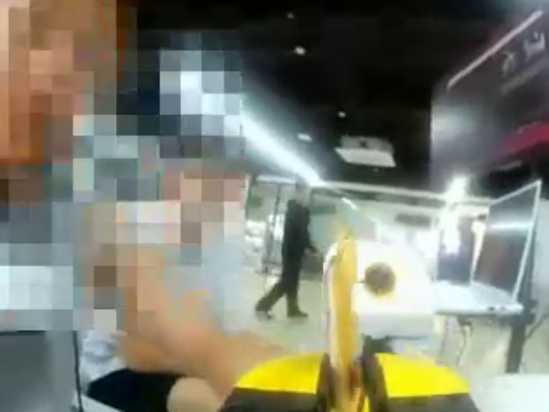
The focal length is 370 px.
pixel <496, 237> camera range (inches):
29.3
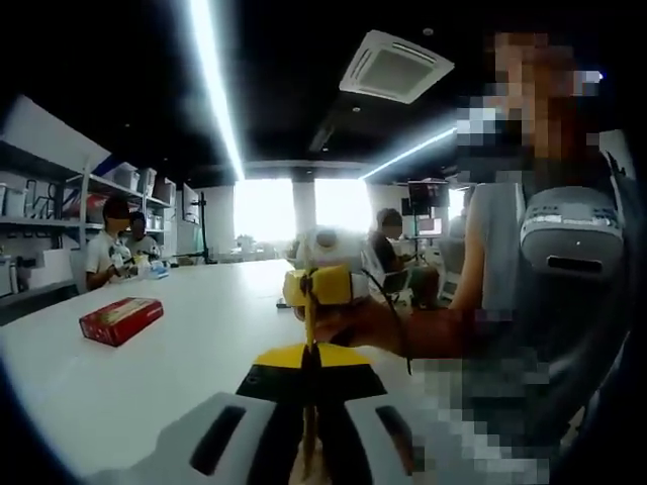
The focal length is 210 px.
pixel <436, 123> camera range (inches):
117.5
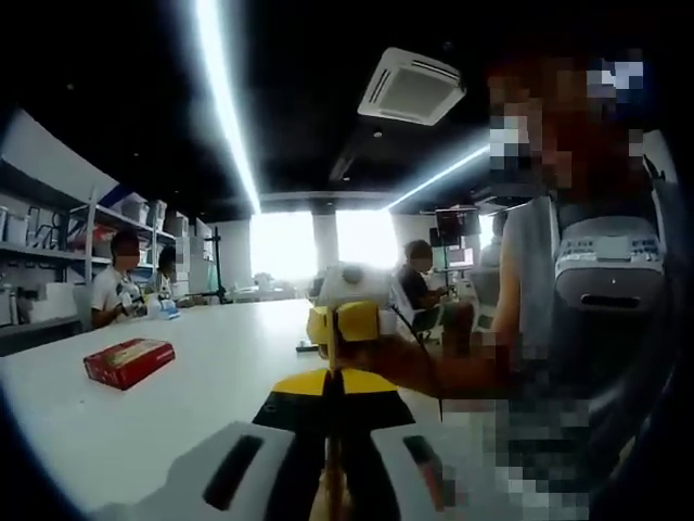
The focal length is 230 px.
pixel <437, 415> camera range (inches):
9.4
